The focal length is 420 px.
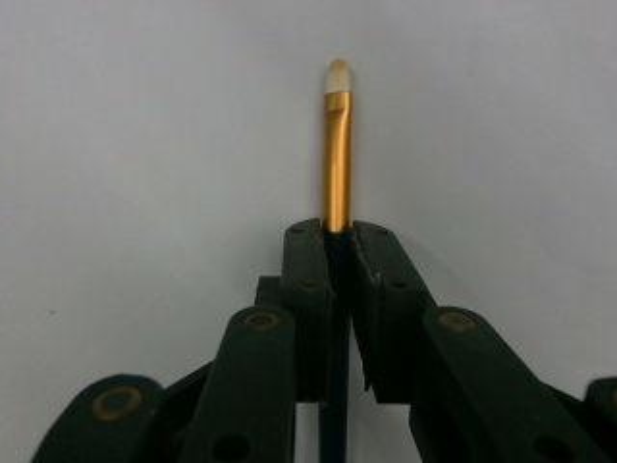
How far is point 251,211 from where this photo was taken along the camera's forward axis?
0.108 m

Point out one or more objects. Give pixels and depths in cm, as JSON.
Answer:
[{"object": "thin brush", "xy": [336, 145], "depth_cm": 9.9}]

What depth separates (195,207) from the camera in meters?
0.107

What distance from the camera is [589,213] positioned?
0.112 metres

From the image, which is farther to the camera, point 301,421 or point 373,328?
point 301,421

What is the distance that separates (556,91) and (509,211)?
0.033 meters

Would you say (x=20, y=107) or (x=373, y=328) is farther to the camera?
(x=20, y=107)

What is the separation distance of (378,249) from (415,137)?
0.041 m

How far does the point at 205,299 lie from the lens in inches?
4.25

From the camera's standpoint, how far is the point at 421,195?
110 millimetres

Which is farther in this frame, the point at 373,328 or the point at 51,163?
the point at 51,163

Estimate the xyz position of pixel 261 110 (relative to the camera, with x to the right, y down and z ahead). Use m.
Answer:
(-0.012, -0.031, 0.107)

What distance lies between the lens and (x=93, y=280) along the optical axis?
106 mm

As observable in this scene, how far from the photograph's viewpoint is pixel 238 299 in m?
0.109

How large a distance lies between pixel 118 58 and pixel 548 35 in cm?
11.1

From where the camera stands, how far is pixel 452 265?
11.1 cm

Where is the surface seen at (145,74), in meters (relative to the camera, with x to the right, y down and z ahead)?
(-0.041, -0.040, 0.105)
